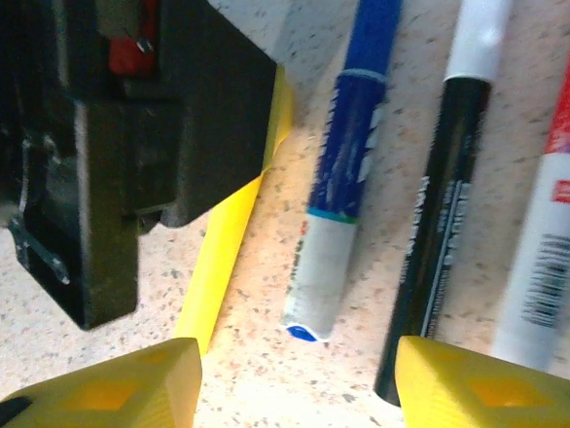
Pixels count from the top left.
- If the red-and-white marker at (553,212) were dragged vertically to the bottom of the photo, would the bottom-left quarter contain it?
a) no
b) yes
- a)
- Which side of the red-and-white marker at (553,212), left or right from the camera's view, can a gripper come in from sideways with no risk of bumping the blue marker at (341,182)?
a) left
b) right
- b)
